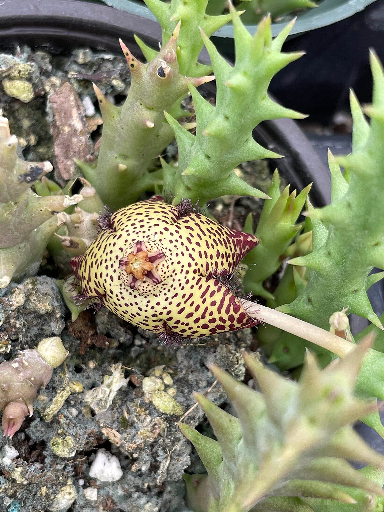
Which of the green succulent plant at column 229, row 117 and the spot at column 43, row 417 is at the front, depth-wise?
The green succulent plant at column 229, row 117.
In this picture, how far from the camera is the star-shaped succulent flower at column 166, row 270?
Approx. 13.8 cm.
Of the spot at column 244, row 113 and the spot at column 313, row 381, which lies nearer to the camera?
The spot at column 313, row 381.
